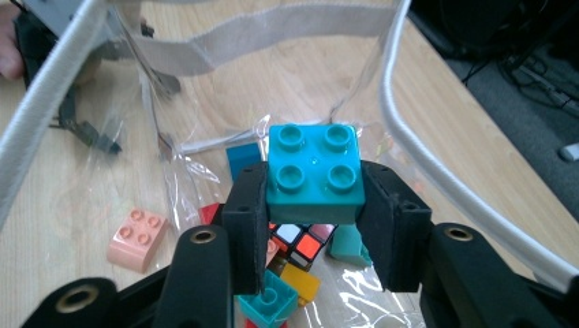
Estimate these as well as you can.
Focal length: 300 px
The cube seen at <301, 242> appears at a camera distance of 9 inches.
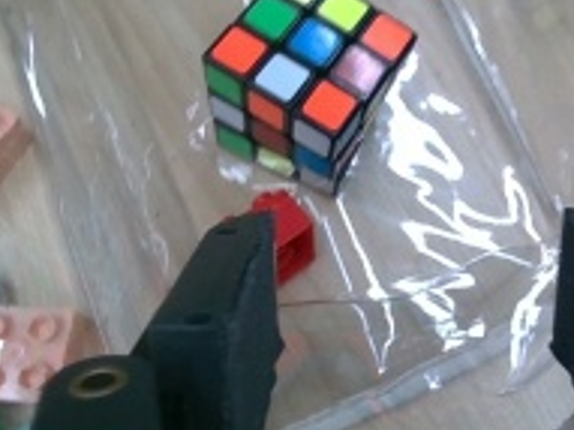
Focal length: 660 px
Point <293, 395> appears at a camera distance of 10 inches.
